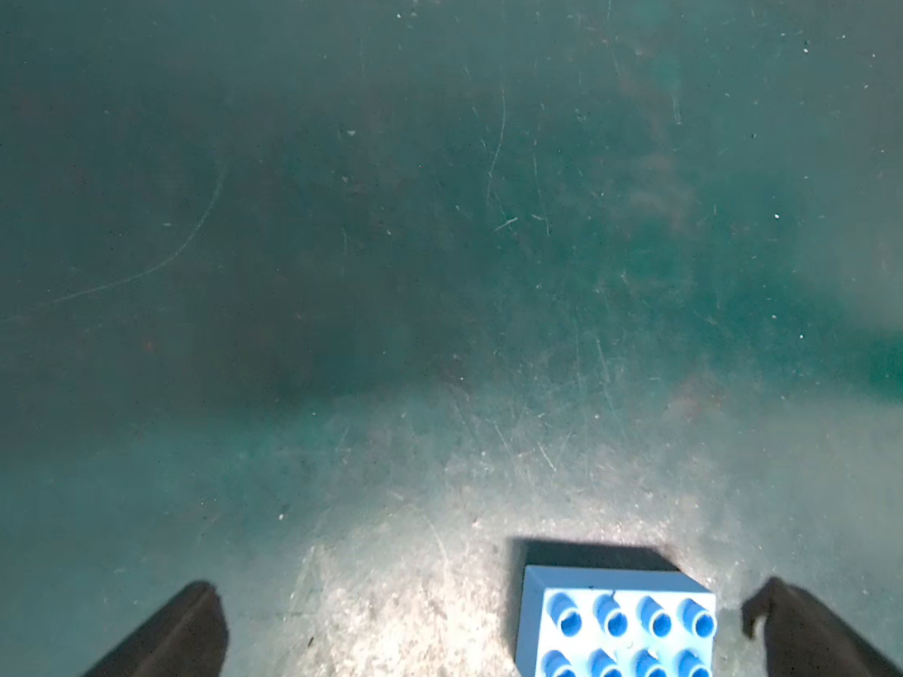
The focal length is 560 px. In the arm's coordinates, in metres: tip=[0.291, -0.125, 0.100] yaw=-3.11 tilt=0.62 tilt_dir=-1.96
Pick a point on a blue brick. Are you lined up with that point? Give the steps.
Blue brick: at (616, 633)
Going straight down, the gripper lands at: (415, 500)
Offset right in the image ≈ 0.060 m
Offset up in the image ≈ -0.037 m
Image right, in the arm's axes = (cos(yaw), sin(yaw)) = (cos(-3.11), sin(-3.11)) = (-1.000, -0.032)
Image up, in the arm's axes = (-sin(yaw), cos(yaw)) = (0.032, -1.000)
Move = offset right × image right + offset up × image up = 0.060 × (-1.000, -0.032) + (-0.037) × (0.032, -1.000) = (-0.061, 0.035) m
Goal = tip + move = (0.291, -0.125) + (-0.061, 0.035) = (0.230, -0.090) m
Distance to move = √((-0.061)² + 0.035²) = 0.070 m
Lined up (within 0.02 m)? 0.070 ≥ 0.02, so no
